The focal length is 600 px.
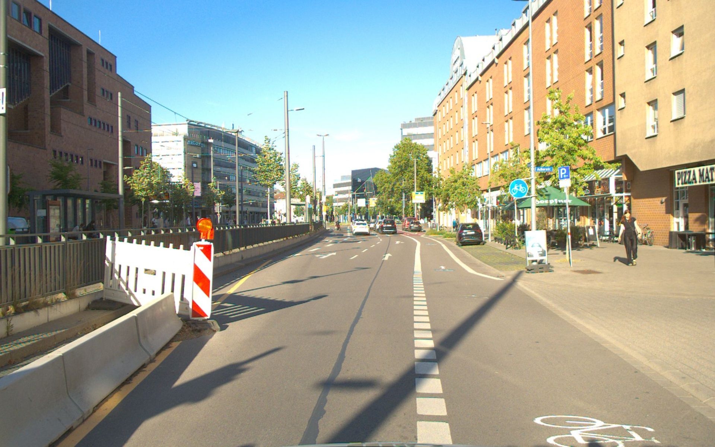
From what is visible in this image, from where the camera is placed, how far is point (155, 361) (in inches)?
262

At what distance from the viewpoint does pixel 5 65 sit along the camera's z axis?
777 centimetres

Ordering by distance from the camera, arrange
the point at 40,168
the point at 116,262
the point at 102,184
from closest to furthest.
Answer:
the point at 116,262 < the point at 40,168 < the point at 102,184

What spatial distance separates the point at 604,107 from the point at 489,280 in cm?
2447

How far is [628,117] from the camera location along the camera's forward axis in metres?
32.5

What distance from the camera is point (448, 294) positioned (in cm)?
1361

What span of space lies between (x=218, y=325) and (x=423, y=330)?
2.96m

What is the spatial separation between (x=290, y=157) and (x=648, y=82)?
22.4 m

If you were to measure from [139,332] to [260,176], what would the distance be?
28.9 meters

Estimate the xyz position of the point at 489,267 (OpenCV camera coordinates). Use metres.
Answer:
(4.89, 1.76, 23.40)

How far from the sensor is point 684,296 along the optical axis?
1244 centimetres

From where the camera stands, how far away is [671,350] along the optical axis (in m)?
7.28

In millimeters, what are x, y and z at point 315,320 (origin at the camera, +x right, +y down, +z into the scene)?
(-767, 1533, 9653)

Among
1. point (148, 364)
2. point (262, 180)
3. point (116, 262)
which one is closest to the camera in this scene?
point (148, 364)

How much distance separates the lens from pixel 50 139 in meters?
57.9

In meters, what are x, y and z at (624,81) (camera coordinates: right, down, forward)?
(14.31, -7.23, 32.97)

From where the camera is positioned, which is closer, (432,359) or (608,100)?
(432,359)

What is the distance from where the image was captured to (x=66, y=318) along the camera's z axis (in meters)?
8.68

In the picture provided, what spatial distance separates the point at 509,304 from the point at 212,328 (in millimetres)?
6087

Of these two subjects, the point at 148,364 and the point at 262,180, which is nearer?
the point at 148,364

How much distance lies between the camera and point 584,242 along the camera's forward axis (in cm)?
3308

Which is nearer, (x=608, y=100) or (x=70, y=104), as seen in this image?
(x=608, y=100)

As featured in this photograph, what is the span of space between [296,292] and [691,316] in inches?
309
